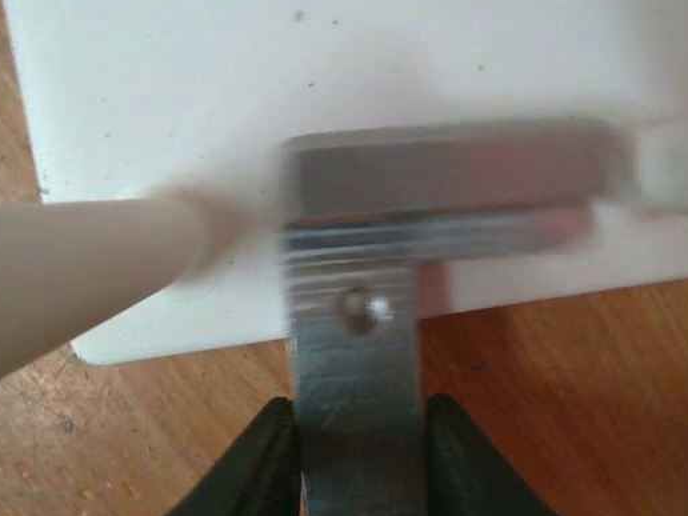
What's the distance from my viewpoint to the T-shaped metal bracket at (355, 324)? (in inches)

3.1 inches

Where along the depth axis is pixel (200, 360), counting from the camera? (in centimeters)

10.5 centimeters

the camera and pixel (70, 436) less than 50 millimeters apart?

no

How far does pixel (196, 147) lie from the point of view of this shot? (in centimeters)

8.5 centimeters

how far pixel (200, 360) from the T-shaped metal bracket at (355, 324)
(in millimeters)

41 millimeters

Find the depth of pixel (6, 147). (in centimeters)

10.0 centimeters

